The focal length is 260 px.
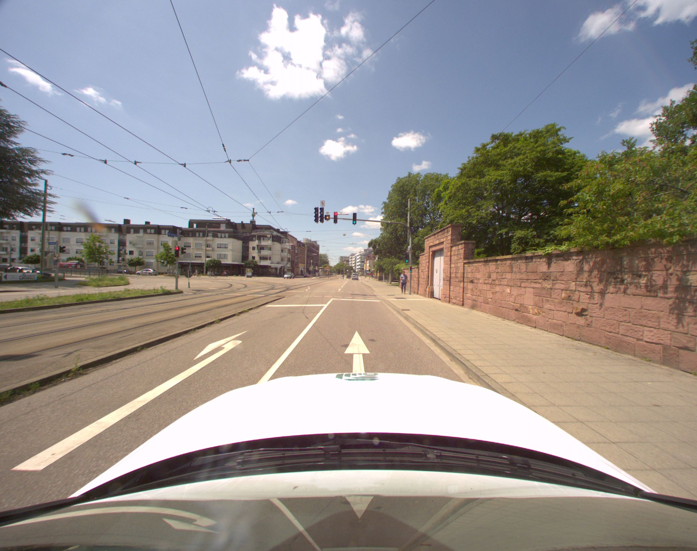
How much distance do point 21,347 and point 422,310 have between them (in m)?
10.0

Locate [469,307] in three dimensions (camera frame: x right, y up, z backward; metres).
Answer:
(4.68, -1.35, -10.46)

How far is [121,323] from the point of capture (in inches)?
287

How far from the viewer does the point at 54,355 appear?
4400 millimetres

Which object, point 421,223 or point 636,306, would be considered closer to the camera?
point 636,306

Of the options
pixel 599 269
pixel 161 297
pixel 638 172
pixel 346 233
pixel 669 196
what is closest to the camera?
pixel 669 196

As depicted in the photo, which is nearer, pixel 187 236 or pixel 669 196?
pixel 669 196

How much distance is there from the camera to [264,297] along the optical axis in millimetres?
15271

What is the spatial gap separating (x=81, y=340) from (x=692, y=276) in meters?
10.7

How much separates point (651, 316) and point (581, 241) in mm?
1915

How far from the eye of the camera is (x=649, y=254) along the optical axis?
418cm

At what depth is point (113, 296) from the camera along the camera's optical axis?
1220 centimetres

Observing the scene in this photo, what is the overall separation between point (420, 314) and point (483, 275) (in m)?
2.94

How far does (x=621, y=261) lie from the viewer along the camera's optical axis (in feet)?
15.1

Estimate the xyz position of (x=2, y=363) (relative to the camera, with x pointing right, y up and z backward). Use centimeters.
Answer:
(-540, -136, -402)

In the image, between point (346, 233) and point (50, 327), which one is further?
point (346, 233)

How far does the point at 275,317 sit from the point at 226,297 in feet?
25.3

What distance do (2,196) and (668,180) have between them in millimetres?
40283

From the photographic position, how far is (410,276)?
19436 millimetres

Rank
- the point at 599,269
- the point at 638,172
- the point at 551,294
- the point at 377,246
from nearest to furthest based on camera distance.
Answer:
the point at 638,172 < the point at 599,269 < the point at 551,294 < the point at 377,246

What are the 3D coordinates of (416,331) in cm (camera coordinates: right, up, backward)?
(166, -150, -688)

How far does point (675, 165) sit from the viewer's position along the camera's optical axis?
419 centimetres

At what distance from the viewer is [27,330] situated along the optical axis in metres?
6.20
